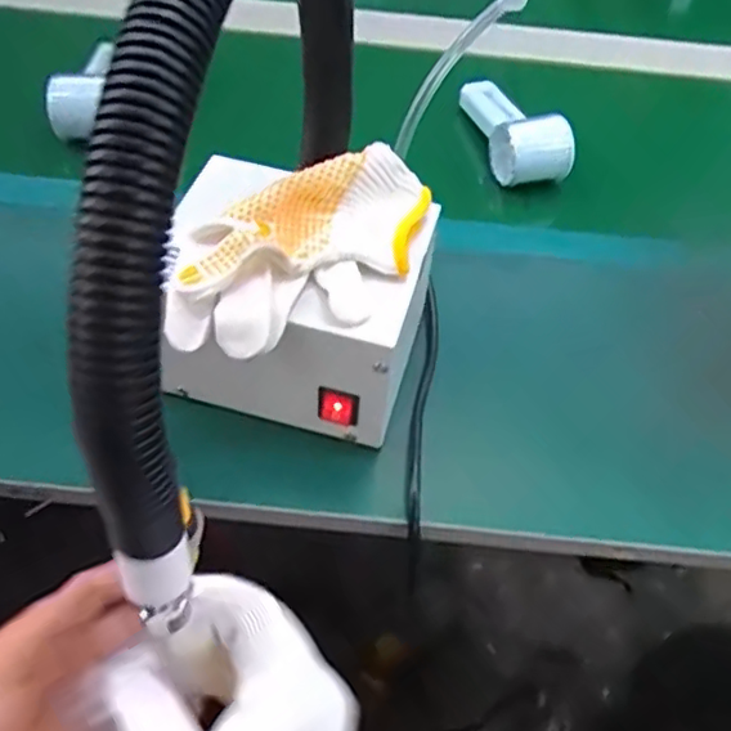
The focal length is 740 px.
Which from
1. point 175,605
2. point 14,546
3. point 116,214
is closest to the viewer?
point 116,214

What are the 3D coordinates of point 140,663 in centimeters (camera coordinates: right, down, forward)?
(-9.9, 13.1, 32.7)

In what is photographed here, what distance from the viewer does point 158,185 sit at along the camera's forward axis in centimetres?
22.4

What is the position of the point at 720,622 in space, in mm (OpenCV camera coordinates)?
(465, 337, 974)

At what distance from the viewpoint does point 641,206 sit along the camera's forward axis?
982 millimetres

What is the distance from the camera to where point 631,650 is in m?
1.02

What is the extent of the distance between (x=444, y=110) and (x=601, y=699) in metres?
0.79

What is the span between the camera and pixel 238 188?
477mm

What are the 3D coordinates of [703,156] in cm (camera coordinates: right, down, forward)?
(43.7, -27.0, 95.9)

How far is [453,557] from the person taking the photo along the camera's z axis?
1076 mm

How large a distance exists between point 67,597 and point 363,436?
0.641ft

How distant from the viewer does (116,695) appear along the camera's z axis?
0.32 meters

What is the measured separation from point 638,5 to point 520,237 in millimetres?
1013

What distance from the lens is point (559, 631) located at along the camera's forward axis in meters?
1.05

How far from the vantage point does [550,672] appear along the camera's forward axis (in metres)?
1.03

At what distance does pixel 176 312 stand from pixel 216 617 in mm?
164

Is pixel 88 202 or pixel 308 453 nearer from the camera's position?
pixel 88 202

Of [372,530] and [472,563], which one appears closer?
[372,530]

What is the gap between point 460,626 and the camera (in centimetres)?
105.9

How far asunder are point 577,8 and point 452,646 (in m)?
1.13

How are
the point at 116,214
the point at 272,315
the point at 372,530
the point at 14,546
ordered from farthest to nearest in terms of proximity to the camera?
the point at 14,546, the point at 372,530, the point at 272,315, the point at 116,214

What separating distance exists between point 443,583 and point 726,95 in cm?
74.6

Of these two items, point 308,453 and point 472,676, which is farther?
point 472,676
